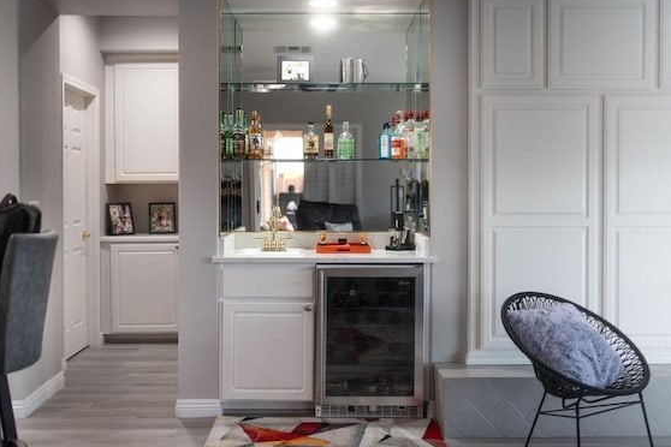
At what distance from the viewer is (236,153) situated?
4.44m

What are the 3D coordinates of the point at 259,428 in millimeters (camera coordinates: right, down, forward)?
(-393, 1054, 3952)

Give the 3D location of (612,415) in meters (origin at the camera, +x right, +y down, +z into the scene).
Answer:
(1.38, 0.96, 3.88)

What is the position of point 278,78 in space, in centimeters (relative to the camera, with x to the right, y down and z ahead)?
(-34, -86, 461)

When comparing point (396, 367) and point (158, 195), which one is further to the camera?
point (158, 195)

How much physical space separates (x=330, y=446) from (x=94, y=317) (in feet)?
10.4

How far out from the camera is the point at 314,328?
13.5 feet

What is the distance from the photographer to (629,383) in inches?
133

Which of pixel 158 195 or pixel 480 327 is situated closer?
pixel 480 327

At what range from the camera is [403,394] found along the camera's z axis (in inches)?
162

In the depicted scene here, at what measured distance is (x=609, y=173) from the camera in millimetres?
4121

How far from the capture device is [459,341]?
13.8 feet

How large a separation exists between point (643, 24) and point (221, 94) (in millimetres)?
2290

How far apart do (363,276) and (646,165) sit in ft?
5.28

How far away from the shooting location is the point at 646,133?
4127 millimetres

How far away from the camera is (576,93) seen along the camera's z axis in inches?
162

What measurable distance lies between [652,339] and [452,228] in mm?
1205

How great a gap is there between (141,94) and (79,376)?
2373mm

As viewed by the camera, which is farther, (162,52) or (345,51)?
(162,52)

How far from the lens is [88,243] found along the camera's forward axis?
19.9 feet

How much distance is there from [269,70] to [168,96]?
6.23 ft
